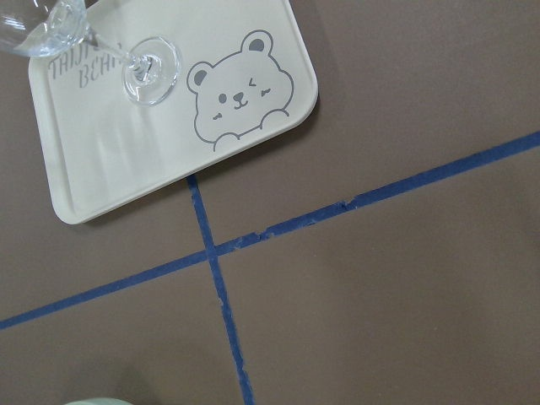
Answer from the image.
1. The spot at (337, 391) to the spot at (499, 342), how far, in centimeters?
Just about 12.3 cm.
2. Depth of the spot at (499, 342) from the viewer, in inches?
About 10.5 in from the camera.
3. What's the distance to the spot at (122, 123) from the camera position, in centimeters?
The spot at (122, 123) sits about 40.8 cm away.
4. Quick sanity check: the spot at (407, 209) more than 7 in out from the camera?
yes
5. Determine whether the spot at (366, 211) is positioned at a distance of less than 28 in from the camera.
yes
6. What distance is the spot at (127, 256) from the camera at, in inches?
It's 15.5 in away.
